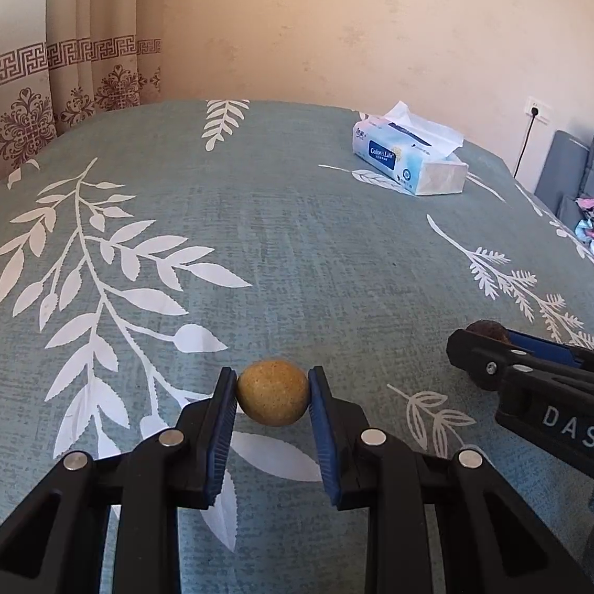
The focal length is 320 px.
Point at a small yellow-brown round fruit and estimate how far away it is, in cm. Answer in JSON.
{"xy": [272, 393], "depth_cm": 11.0}
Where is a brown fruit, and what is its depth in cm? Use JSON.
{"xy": [487, 327], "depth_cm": 14.2}
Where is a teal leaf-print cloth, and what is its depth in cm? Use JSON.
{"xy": [276, 241], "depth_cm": 23.4}
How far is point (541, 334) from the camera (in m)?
0.187
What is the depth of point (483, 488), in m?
0.053
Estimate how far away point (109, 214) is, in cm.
24.1
